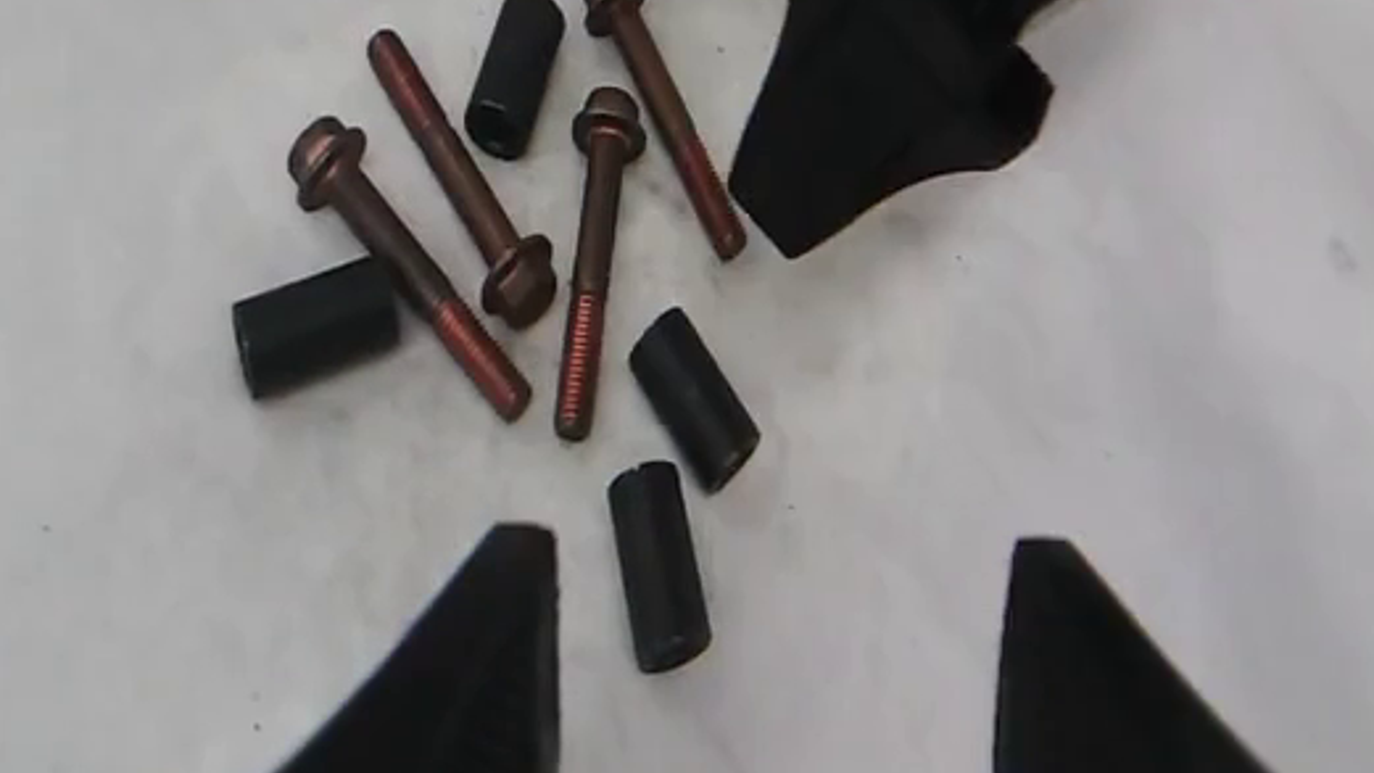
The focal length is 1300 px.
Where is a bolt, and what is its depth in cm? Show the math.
Position in the image: (328, 154)
Edge pixels: (305, 129), (472, 382)
Apparent size = √((472 - 305)² + (382 - 129)²) = 303 px
True size ≈ 6.5 cm
Distance from the camera = focal length × true size / apparent size = 1300 × 6.5 / 303 = 27.9 cm
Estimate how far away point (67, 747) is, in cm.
22.8
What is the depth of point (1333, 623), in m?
0.314
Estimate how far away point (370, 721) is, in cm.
8.6
